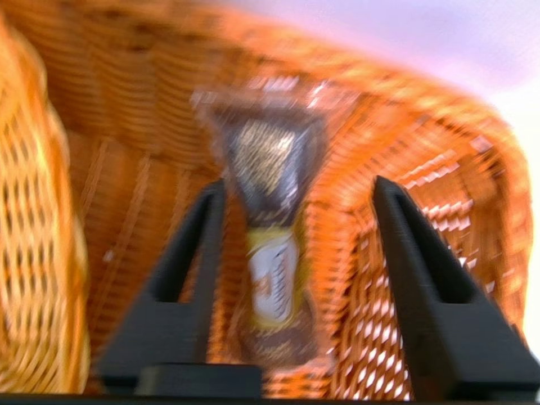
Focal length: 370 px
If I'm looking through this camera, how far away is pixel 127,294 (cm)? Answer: 17.4cm
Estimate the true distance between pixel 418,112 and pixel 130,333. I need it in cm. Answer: 12.6cm
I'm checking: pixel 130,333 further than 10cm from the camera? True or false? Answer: false
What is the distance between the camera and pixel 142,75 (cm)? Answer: 13.9cm
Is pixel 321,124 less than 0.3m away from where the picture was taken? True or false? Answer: true
